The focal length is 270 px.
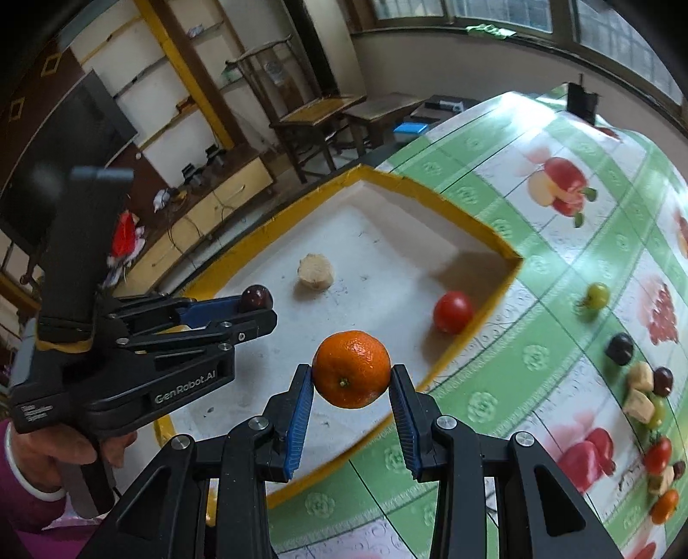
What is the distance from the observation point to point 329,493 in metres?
0.156

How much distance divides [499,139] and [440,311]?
0.237 m

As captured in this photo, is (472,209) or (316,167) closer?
(472,209)

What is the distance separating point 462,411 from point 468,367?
0.108ft

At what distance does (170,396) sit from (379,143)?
1.299 metres

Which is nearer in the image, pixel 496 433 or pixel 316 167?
pixel 496 433

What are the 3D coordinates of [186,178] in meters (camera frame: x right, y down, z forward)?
(-1.037, -0.826, 1.353)

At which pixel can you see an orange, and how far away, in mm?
[351, 369], 108 mm

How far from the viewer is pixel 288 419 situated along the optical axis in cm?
8.0

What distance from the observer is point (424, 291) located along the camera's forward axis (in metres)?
0.208

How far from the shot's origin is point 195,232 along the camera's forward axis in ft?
4.770

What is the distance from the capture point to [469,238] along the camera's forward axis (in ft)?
0.637

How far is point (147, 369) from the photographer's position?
0.084 meters

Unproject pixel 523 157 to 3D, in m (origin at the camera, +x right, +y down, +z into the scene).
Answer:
(0.200, -0.166, 0.214)

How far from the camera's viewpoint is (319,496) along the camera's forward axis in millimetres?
156

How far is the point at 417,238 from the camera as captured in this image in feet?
0.755

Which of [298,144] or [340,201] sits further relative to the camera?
[298,144]

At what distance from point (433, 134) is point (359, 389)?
0.299 metres
